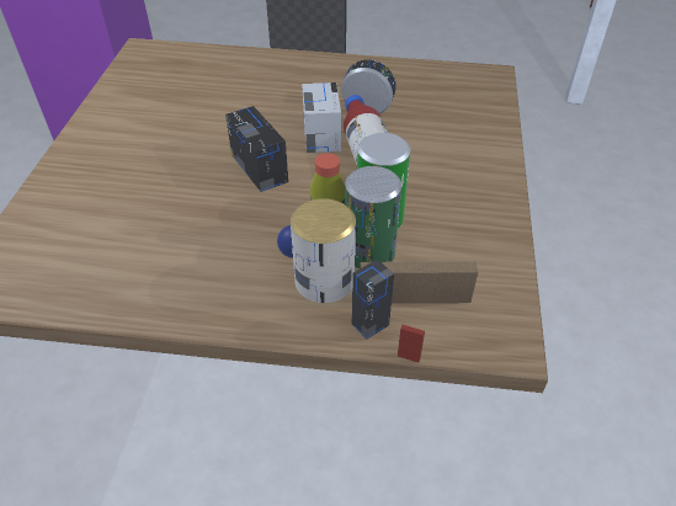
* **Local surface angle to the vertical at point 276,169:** 0°
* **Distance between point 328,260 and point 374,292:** 70 mm
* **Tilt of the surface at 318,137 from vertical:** 0°
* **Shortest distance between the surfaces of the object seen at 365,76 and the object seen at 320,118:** 25 mm
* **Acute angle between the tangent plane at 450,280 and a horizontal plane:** 90°
